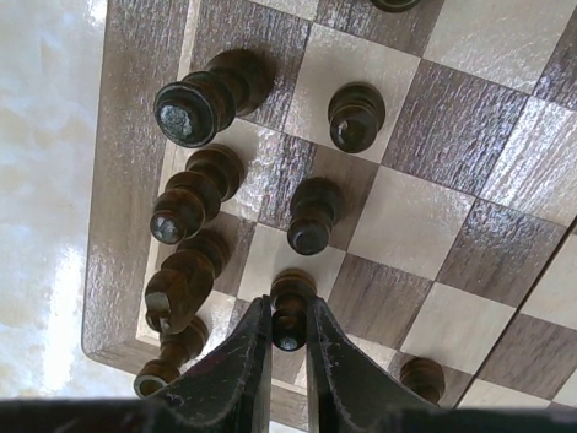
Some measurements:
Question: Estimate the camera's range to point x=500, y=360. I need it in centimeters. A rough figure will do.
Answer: 16 cm.

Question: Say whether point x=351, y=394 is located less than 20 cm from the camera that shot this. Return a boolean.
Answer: True

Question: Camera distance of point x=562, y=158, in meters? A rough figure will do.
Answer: 0.13 m.

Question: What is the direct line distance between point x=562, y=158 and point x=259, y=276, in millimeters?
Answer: 98 mm.

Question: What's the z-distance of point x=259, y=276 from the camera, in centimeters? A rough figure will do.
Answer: 16 cm.

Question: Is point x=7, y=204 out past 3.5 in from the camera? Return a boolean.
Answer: True

